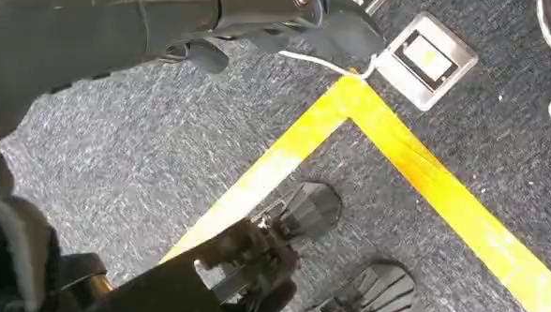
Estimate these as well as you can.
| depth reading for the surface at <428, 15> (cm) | 68.4 |
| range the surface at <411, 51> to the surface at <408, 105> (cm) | 9.4 |
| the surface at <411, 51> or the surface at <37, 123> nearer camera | surface at <411, 51> |
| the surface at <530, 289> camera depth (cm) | 67.6 |
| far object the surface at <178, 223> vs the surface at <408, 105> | surface at <178, 223> |
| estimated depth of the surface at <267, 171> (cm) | 82.4 |
